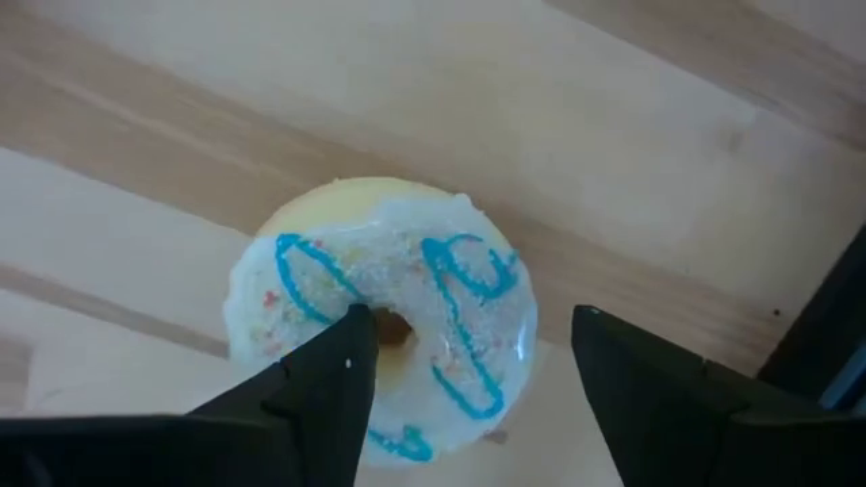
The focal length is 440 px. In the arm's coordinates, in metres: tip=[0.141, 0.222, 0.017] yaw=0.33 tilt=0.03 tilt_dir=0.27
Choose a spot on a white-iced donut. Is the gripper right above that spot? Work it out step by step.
White-iced donut: pixel (386, 318)
Spot straight below the gripper: (476, 321)
Offset right in the picture: about -0.022 m
Offset up in the picture: about 0.000 m
Picture right, in the arm's axes = (cos(yaw), sin(yaw)) = (cos(0.33), sin(0.33)) = (0.946, 0.324)
Picture up, in the arm's axes = (-sin(yaw), cos(yaw)) = (-0.324, 0.946)
Move = offset right * picture right + offset up * picture up = -0.022 * (0.946, 0.324) + 0.000 * (-0.324, 0.946) = (-0.021, -0.007) m
New position = tip + move = (0.141, 0.222) + (-0.021, -0.007) = (0.120, 0.215) m
Distance to move = sqrt((-0.021)^2 + (-0.007)^2) = 0.022 m
Lined up (within 0.02 m)? 0.022 >= 0.02, so no
